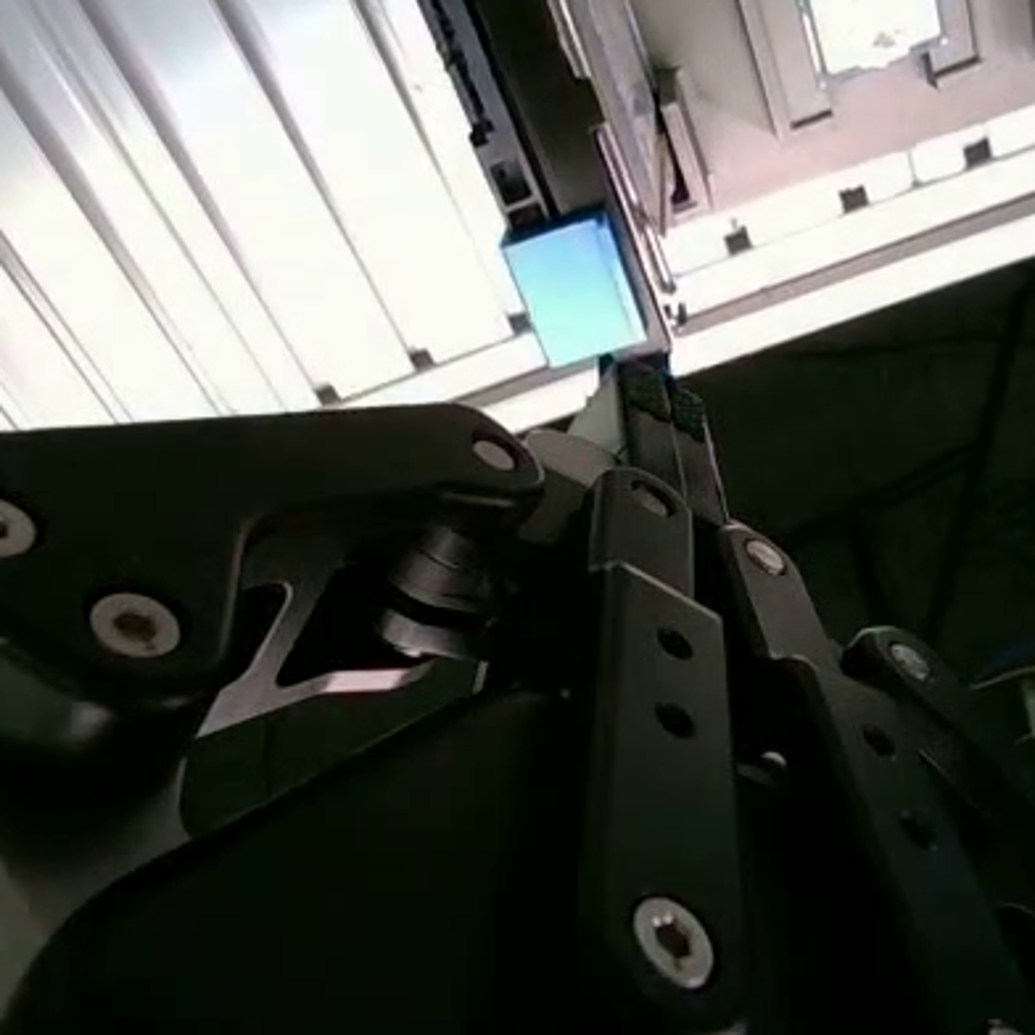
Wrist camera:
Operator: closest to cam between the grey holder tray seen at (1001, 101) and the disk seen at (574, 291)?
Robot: the disk
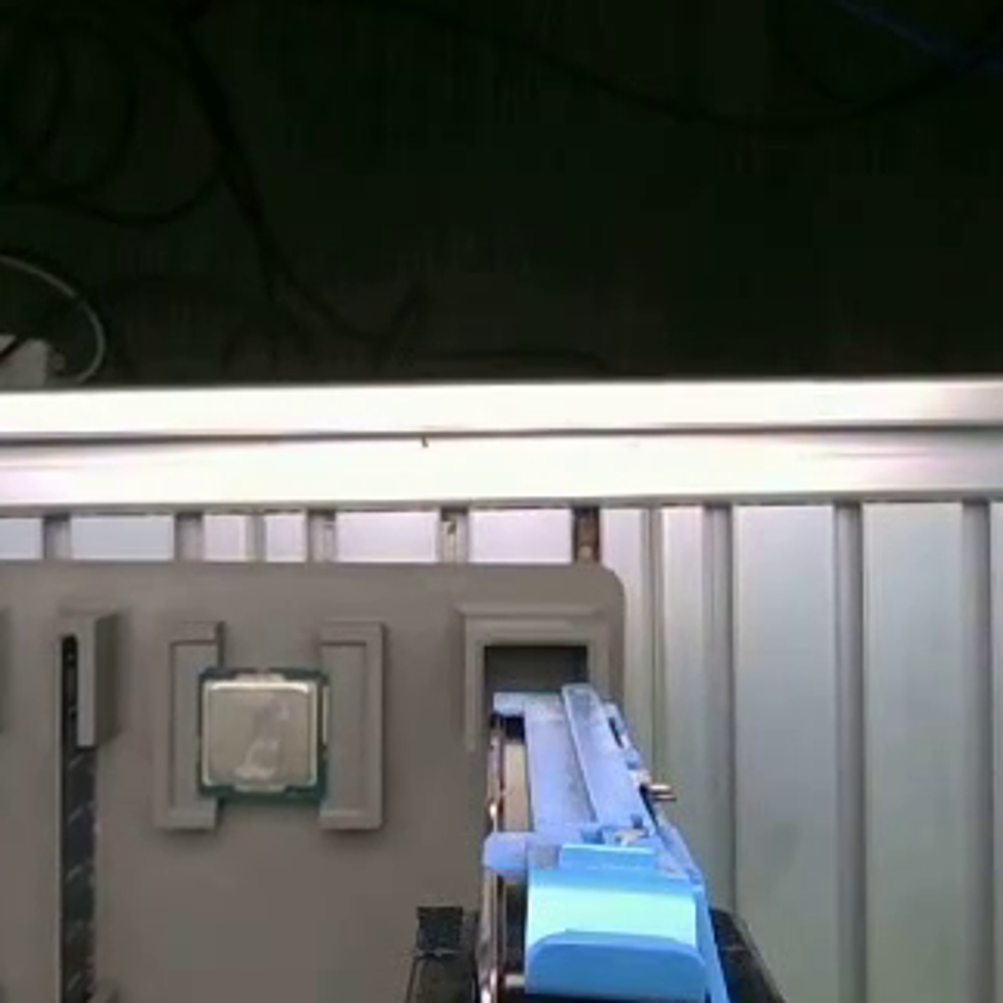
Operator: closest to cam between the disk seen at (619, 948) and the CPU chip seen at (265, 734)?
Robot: the disk
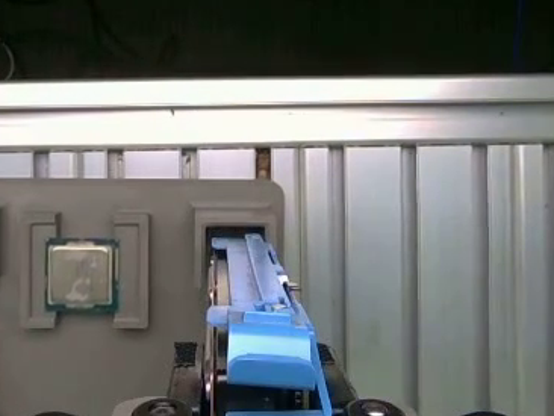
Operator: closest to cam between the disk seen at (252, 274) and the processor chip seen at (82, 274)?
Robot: the disk
